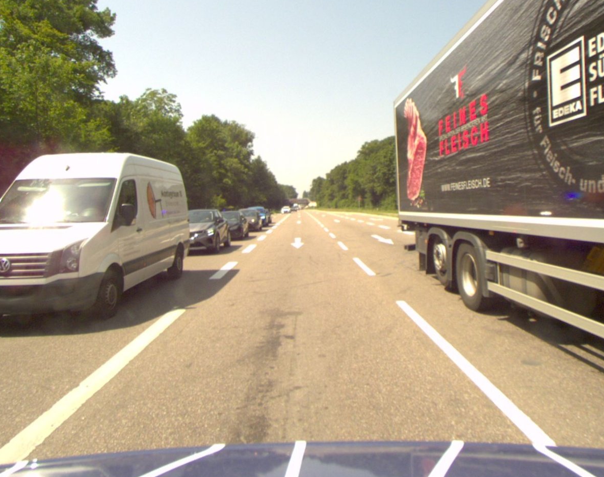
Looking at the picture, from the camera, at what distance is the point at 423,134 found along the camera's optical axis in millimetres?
7895

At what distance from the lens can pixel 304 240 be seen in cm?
2200

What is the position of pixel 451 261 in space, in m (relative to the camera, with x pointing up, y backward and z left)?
(-0.34, -7.08, -2.28)

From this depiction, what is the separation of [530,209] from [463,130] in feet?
6.28

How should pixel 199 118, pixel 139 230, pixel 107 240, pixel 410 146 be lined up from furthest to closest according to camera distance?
pixel 199 118, pixel 410 146, pixel 139 230, pixel 107 240

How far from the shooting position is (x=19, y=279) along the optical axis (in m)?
5.69

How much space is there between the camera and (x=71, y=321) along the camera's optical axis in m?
6.01

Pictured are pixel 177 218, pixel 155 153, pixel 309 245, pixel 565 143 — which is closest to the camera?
pixel 565 143

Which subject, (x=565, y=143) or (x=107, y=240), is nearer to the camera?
(x=565, y=143)

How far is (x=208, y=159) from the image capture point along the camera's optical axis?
2227 inches

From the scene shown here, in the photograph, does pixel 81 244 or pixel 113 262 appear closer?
pixel 81 244

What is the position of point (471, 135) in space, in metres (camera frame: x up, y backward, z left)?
(1.32, -5.79, -2.15)

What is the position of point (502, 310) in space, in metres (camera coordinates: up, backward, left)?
(-0.85, -5.69, -2.44)

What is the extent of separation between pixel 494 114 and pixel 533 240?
1444mm

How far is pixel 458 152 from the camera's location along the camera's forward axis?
627 centimetres

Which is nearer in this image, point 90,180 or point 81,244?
point 81,244

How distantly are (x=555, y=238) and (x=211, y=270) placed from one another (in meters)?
9.90

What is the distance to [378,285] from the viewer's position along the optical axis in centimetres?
942

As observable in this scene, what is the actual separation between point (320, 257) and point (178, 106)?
2494 inches

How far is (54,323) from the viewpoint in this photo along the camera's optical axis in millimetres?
5864

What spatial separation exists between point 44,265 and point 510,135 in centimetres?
561

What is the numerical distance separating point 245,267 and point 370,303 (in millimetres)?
5713

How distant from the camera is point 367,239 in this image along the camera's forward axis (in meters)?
21.2
